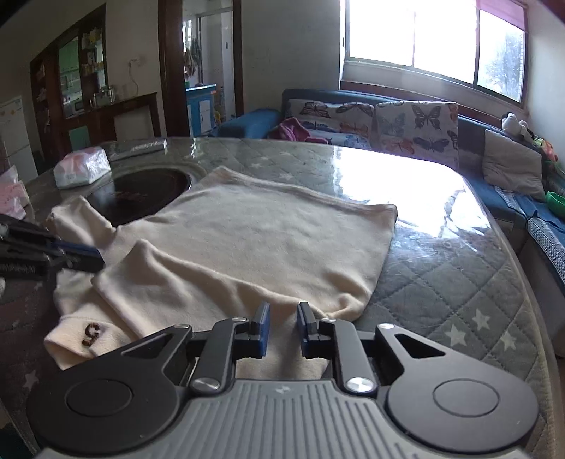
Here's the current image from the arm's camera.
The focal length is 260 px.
<question>If I drew a straight line from the tissue pack seen at <83, 171> to the spot at pixel <328, 184>, how long would it be?</question>
<answer>Approx. 495 mm.</answer>
<question>Is the tissue pack seen at <83, 171> less than 900 mm from the camera? True or false?</question>
<answer>True.</answer>
<question>Find the depth of the flat packet seen at <138, 148>.</question>
<answer>Approx. 577 mm.</answer>
<question>Depth of the spot at pixel <289, 49> from the viewer?</question>
<answer>Approx. 1620 mm.</answer>
<question>Not the pixel distance, the real one: how far is the spot at pixel <318, 45> from the flat packet seen at <138, 148>?</question>
<answer>Approx. 1712 mm.</answer>
<question>Depth reading at the spot at pixel <343, 307>?</question>
<answer>Approx. 198 mm.</answer>
<question>Compute the depth of the spot at pixel <419, 236> in camera coordinates.</question>
<answer>Approx. 290 mm.</answer>
<question>Would you say the spot at pixel <328, 184> is behind the spot at pixel <285, 240>, depth-wise, from the camera's view? True or false?</question>
<answer>True.</answer>
